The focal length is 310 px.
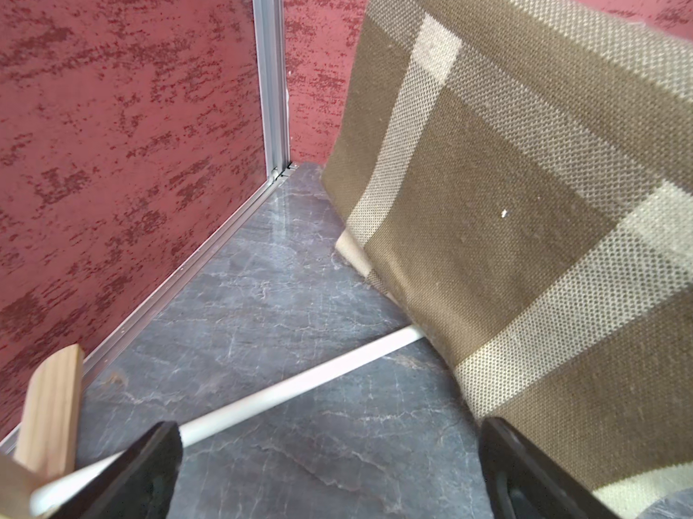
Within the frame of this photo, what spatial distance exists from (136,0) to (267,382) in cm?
32.9

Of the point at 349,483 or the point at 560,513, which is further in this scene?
the point at 349,483

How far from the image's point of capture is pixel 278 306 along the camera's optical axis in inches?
12.20

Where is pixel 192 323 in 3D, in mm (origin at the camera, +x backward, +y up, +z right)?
(-285, -56, -144)

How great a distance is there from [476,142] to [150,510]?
20.4cm

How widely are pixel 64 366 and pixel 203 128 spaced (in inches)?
11.04

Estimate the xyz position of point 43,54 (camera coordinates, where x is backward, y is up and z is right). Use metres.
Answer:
(-0.206, 0.134, -0.212)

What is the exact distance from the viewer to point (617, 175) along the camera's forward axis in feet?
0.442

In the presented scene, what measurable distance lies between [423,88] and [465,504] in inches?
9.94

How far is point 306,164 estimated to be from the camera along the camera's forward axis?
533 millimetres

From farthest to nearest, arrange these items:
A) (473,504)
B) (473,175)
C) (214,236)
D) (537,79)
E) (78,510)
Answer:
(214,236)
(473,504)
(473,175)
(537,79)
(78,510)

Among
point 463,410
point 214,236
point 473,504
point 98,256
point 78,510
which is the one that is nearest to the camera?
point 78,510

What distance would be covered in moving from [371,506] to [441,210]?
186mm

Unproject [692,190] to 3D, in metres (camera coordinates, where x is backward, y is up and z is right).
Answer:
(-0.120, 0.024, 0.125)

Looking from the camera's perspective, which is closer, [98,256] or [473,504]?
[473,504]

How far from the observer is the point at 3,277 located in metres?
0.211

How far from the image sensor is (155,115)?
1.010 feet

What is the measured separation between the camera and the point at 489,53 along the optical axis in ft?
0.540

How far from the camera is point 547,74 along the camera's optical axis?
146mm

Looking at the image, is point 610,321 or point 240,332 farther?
point 240,332

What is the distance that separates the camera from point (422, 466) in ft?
0.727

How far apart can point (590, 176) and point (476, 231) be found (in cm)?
6.3

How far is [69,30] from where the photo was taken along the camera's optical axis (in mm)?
218
